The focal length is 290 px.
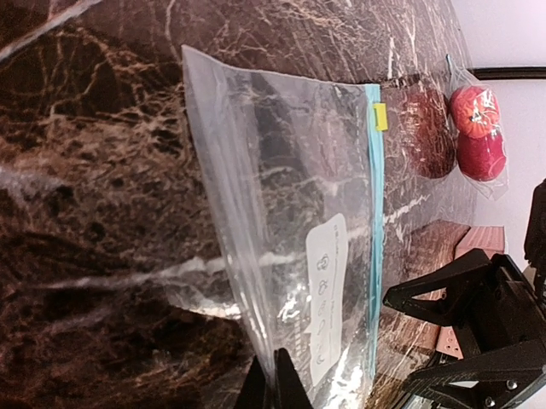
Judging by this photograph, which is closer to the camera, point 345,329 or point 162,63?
point 162,63

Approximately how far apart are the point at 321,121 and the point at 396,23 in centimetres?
14.2

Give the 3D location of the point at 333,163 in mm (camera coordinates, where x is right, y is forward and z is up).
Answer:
(29, 121, 18)

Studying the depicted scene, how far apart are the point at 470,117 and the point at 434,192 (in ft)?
0.369

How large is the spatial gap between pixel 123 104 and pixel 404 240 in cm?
20.0

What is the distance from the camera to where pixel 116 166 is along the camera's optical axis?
61 millimetres

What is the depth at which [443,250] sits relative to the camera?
31.9 centimetres

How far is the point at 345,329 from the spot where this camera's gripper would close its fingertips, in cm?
6.7

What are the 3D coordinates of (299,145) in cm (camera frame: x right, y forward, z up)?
(1.2, 10.5, 2.2)

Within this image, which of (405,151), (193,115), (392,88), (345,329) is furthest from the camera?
(405,151)

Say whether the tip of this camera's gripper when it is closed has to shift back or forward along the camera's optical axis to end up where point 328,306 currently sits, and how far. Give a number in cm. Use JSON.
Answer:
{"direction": "forward", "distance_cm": 3.6}

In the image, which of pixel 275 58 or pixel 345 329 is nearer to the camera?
pixel 275 58

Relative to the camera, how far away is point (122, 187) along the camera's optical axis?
0.063 m

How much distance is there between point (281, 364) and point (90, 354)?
2.12 inches

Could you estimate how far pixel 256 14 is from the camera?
85 mm

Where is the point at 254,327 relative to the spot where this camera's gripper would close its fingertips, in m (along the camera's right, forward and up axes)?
(-0.006, 0.004, 0.011)

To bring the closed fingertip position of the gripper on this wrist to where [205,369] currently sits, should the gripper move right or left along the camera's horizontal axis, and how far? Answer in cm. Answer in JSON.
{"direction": "left", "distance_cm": 2.2}

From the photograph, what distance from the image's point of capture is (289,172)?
10.2 centimetres

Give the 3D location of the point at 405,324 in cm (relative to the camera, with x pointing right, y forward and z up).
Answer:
(12.8, 23.3, -10.9)

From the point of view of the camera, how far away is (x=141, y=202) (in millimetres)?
67

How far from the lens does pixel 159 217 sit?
0.071 meters

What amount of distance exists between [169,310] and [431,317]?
191 mm

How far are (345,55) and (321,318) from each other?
12.4 centimetres

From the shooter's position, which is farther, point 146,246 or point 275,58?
point 275,58

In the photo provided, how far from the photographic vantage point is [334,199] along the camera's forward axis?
124 millimetres

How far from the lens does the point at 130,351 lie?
0.215ft

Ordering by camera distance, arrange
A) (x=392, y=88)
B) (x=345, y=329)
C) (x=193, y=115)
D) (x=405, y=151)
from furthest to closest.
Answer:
1. (x=405, y=151)
2. (x=392, y=88)
3. (x=345, y=329)
4. (x=193, y=115)
